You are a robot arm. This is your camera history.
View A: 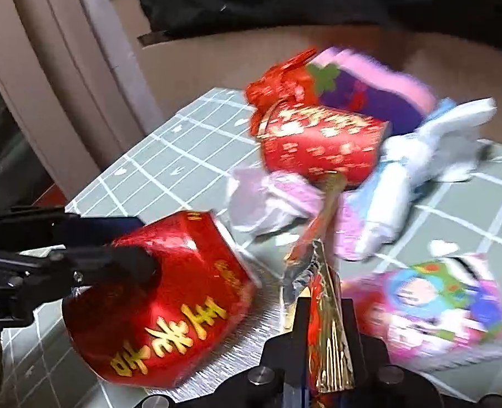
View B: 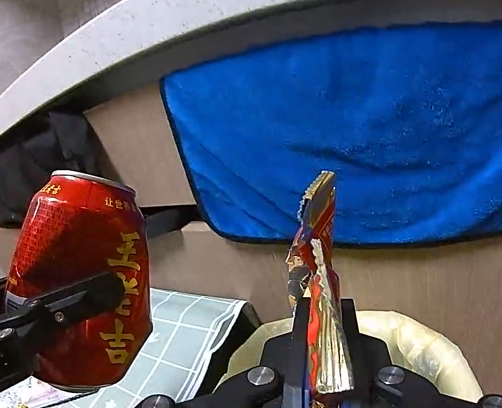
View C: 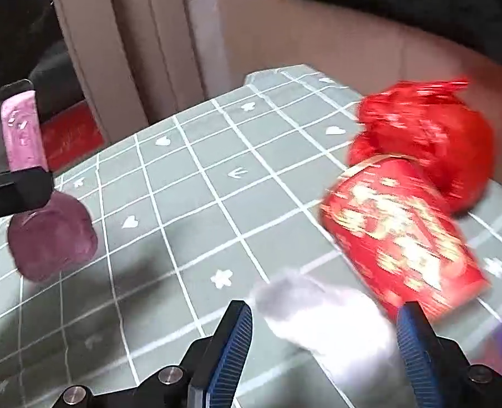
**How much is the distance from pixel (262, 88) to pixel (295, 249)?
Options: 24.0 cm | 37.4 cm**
24.0 cm

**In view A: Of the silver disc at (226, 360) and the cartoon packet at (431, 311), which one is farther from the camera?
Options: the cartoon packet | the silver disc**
the silver disc

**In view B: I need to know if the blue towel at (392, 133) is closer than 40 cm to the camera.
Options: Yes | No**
Yes

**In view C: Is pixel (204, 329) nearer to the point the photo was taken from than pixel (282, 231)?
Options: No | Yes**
Yes

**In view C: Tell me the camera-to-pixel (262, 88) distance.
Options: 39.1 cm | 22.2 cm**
39.1 cm

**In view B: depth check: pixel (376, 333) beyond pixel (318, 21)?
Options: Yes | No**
Yes

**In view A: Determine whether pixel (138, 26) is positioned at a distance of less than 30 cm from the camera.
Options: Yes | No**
No

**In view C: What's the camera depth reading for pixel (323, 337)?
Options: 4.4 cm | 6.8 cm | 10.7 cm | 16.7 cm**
16.7 cm

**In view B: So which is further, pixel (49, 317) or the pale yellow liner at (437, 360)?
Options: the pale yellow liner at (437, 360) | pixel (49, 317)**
the pale yellow liner at (437, 360)

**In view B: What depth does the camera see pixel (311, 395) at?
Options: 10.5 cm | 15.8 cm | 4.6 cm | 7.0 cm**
7.0 cm

